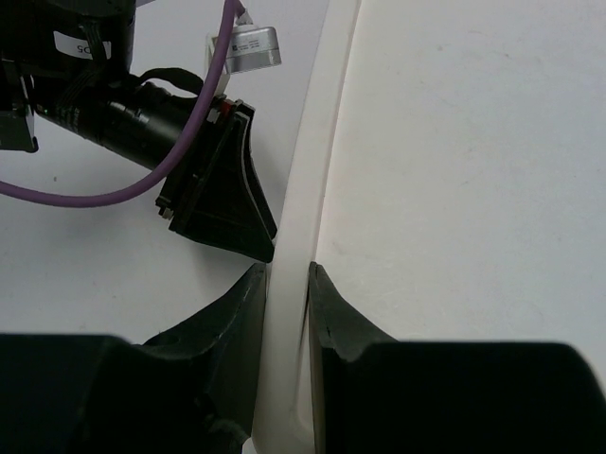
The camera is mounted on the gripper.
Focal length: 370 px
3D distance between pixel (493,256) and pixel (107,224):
421 mm
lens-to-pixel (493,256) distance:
154 mm
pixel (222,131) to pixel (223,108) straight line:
17 mm
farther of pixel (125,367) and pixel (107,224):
Pixel (107,224)
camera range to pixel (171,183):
270 mm
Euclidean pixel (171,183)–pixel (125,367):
254 mm
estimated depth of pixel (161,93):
274 mm
